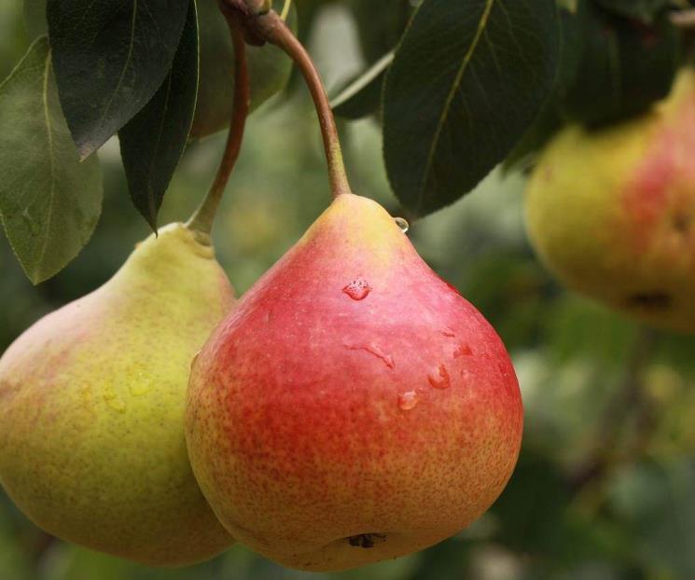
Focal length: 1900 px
Input: What depth does the camera see the thick brown stem at <234, 127> at, in millimetres?
Output: 473mm
Input: Looking at this photo, what's the depth of the dark green leaf at <620, 67>, in millimetres?
Output: 590mm
Input: Find the distance between the pear at <351, 403> and the dark green leaf at <620, 67>. I need it in millimetres.
Output: 233mm
